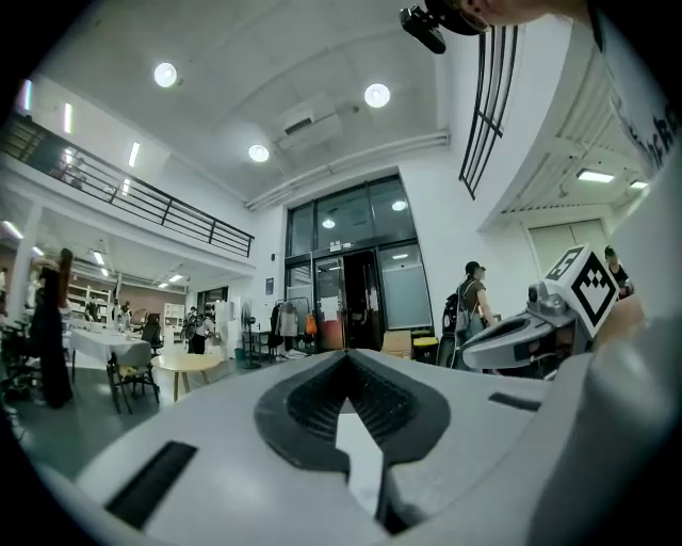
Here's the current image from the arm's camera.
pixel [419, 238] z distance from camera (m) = 3.51
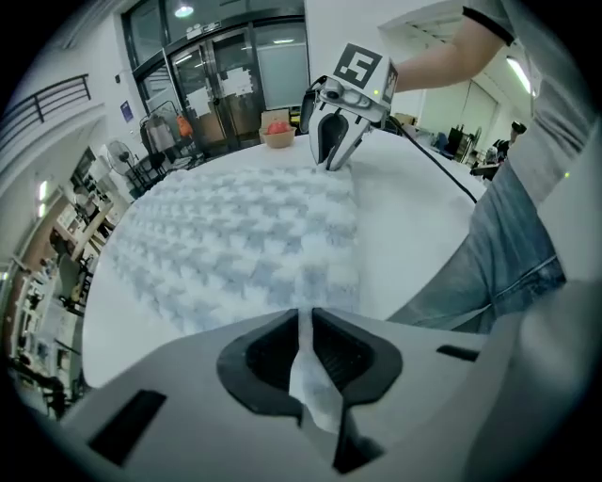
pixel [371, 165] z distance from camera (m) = 0.29
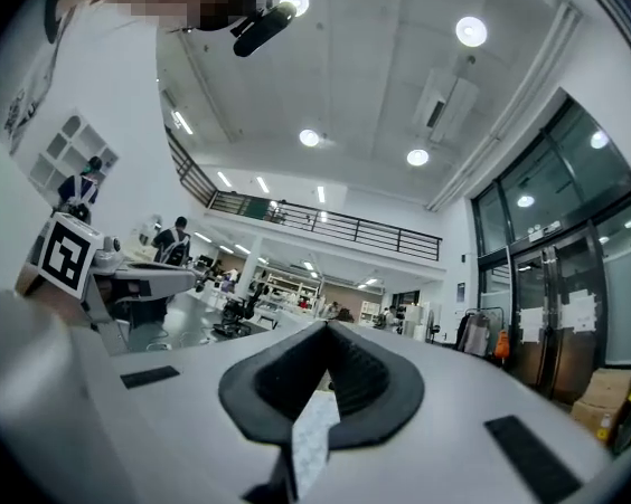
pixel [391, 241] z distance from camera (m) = 4.87
